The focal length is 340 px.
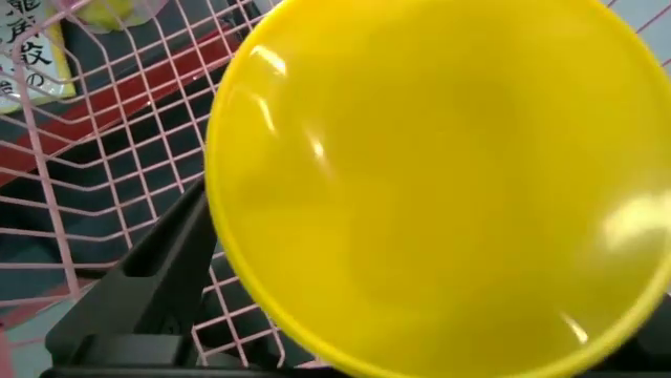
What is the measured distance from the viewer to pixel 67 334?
64 mm

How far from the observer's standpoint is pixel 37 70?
1.330 feet

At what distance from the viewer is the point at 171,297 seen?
0.264ft

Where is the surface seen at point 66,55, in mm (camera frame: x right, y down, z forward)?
(-325, -163, 421)

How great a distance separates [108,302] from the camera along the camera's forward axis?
0.070 meters

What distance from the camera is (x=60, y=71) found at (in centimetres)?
41.2

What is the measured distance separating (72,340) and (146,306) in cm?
1.2

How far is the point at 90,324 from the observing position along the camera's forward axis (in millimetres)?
66

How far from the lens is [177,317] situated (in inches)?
3.29

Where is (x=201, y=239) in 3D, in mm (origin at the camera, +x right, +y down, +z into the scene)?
(-37, 14, 96)

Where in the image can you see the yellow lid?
(440, 180)

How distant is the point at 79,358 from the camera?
6.1 cm
